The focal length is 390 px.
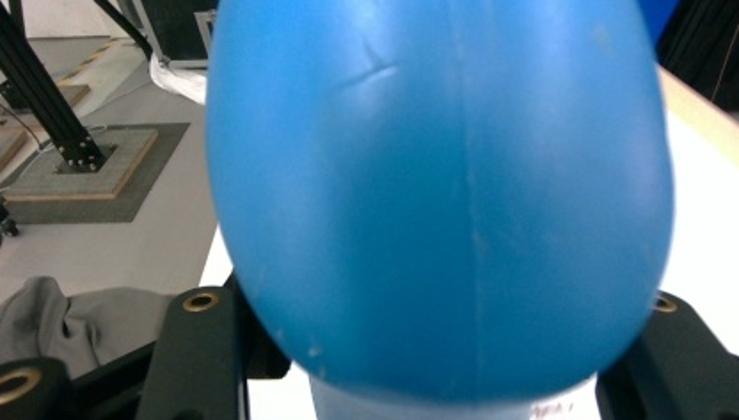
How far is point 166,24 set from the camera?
1.707 metres

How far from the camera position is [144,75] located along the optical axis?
1997 mm

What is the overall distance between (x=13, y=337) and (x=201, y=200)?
1.009 meters

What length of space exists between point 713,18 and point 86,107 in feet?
8.139

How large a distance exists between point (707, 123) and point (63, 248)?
1566 mm

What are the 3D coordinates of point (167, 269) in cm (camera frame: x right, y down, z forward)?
(-59.3, 17.5, 112.9)

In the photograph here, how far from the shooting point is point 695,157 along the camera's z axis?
399 millimetres

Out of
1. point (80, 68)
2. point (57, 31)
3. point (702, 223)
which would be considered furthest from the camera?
point (57, 31)

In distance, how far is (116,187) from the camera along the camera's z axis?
1.350 metres

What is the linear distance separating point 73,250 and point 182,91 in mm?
930

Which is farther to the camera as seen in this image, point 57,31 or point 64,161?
point 57,31

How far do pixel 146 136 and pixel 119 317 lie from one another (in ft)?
4.671

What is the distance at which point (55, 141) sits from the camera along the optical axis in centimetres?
135.4

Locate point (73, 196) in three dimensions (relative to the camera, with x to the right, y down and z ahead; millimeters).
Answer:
(-1036, -47, 1336)

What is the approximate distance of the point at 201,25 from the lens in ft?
5.505

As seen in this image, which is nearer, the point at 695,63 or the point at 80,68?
the point at 695,63

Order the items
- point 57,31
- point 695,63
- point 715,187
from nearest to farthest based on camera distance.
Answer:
point 715,187
point 695,63
point 57,31

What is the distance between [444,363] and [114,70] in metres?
2.550

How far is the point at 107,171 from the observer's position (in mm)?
1409

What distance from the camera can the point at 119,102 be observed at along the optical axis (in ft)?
5.924

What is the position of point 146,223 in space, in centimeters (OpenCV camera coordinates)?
(-73.1, 4.4, 125.6)

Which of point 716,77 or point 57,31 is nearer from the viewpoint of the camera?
point 716,77

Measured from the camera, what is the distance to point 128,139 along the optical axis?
1.548 meters
